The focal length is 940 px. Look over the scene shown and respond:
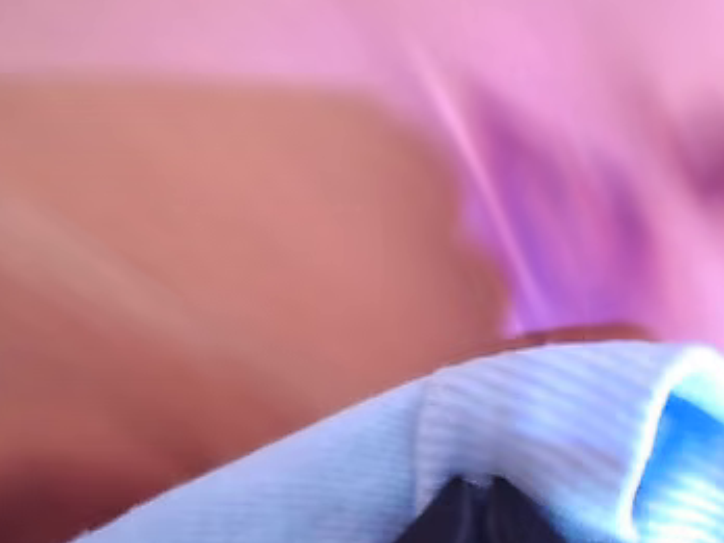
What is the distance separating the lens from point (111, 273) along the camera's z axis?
13.1 centimetres

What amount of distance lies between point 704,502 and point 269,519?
2.27 inches

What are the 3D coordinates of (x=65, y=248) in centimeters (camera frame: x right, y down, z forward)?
(-3.9, -0.3, 13.2)

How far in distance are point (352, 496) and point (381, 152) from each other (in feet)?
0.16

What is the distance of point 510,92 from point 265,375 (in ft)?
0.18

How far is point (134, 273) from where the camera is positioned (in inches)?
5.18

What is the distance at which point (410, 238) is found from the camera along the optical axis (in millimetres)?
134

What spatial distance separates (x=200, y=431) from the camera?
0.426 feet

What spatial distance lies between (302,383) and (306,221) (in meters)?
0.02

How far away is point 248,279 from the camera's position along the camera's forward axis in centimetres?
13.2

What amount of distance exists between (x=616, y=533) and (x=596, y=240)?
0.145 feet

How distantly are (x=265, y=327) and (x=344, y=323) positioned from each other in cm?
1.1

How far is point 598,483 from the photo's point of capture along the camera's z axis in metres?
0.11

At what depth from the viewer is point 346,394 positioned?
131 millimetres

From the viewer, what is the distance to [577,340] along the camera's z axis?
13.4 centimetres

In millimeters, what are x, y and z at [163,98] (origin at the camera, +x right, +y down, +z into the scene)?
(-27, -24, 134)

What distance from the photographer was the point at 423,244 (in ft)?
0.44

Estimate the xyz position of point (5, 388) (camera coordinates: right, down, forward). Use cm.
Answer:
(-4.6, 1.5, 12.9)
